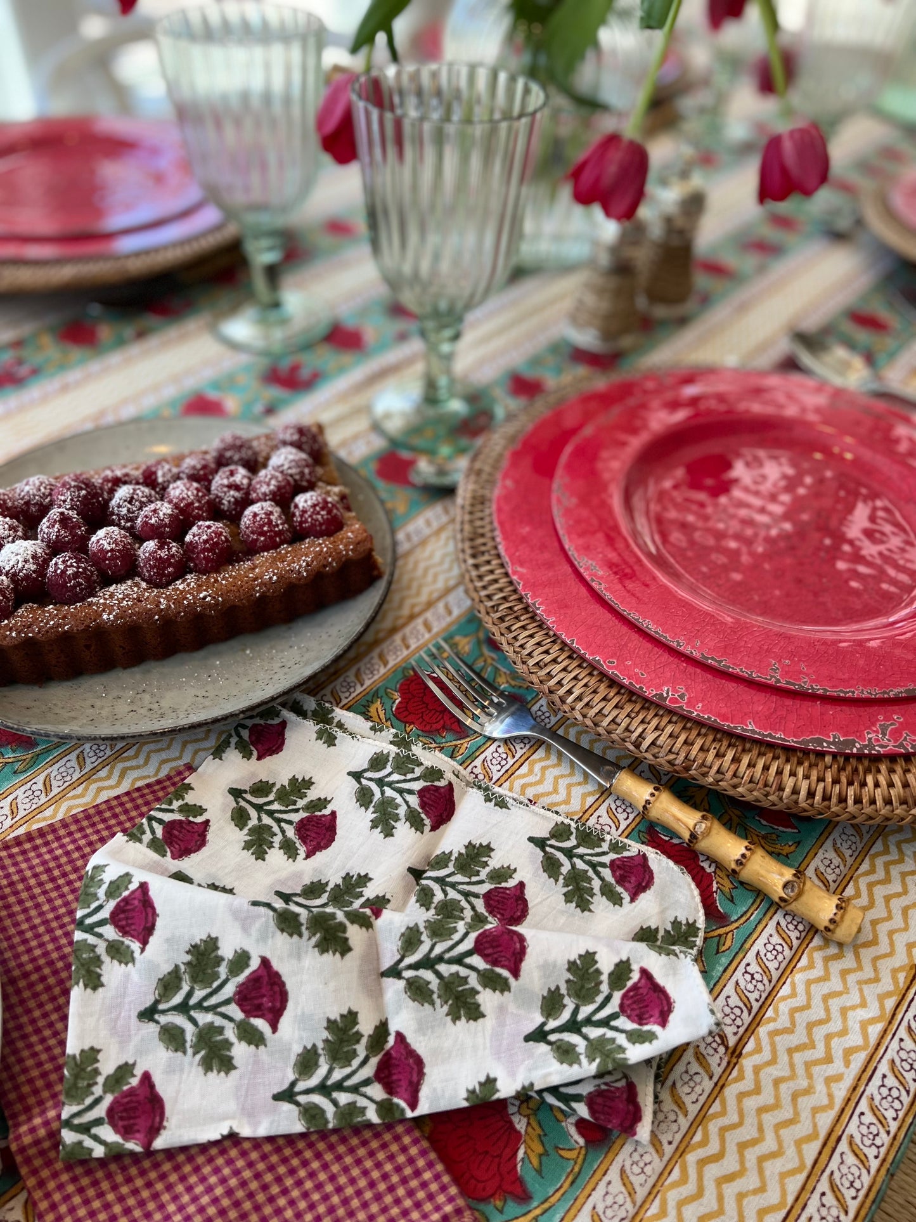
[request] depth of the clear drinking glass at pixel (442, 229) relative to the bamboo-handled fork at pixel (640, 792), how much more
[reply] Around 4.2 inches.
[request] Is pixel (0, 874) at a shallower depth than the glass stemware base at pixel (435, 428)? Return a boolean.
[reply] True
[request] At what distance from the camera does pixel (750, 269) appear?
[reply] Around 30.6 inches.
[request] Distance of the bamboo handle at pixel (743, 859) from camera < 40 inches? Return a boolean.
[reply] True
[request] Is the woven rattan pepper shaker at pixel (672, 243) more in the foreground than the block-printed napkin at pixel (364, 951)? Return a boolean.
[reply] False
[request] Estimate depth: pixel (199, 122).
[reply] Around 23.7 inches.
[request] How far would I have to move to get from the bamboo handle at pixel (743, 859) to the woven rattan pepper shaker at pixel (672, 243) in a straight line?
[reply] Around 15.8 inches.
